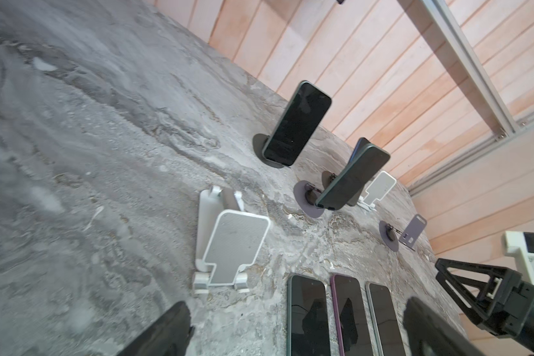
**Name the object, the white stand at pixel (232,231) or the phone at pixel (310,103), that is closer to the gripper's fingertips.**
The white stand.

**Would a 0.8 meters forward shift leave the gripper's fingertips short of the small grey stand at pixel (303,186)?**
No.

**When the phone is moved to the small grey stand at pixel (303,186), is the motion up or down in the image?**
Down.

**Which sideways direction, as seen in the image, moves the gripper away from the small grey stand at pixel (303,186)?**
Left.

